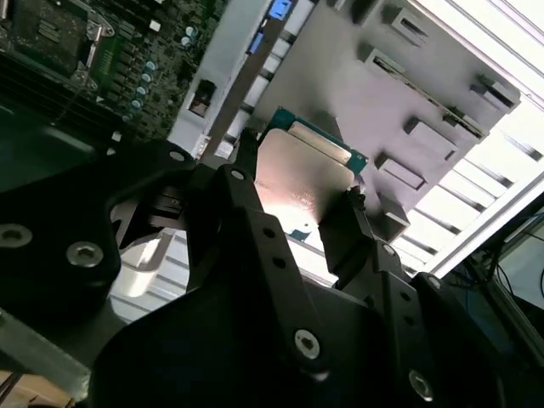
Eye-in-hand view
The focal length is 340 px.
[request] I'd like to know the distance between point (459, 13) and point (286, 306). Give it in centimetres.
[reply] ~34.3 cm
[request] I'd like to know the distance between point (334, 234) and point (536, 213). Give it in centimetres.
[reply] ~129.1 cm
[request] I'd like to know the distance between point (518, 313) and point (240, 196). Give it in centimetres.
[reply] ~134.9 cm
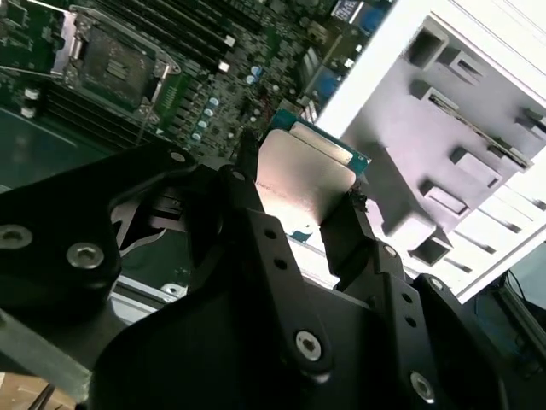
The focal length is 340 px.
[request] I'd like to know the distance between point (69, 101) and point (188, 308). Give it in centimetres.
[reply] ~34.1 cm
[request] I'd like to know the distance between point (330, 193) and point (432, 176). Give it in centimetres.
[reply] ~28.0 cm
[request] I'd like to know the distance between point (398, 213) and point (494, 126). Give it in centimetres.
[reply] ~18.4 cm
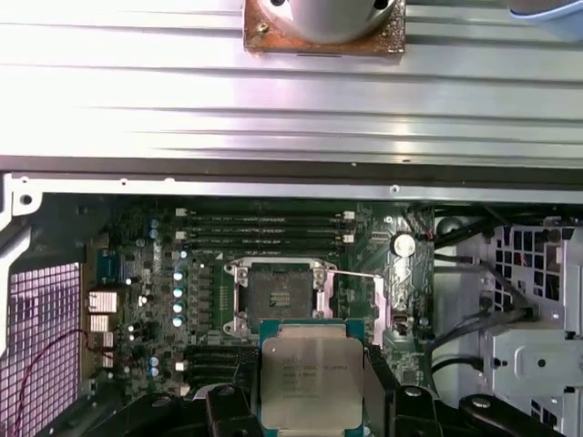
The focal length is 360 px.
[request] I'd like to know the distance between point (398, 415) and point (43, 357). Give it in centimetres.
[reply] ~25.1 cm
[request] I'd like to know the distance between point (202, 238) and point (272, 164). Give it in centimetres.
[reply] ~16.6 cm
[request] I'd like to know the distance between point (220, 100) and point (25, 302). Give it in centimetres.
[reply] ~23.6 cm
